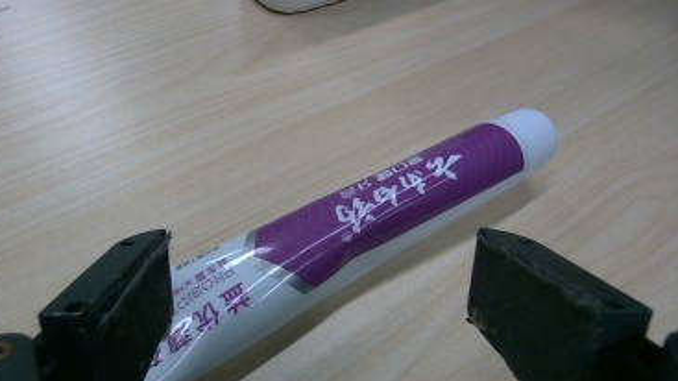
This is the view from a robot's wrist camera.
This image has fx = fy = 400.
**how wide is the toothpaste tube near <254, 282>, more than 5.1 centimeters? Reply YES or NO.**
NO

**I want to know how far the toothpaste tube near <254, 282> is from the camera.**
12.5 centimeters

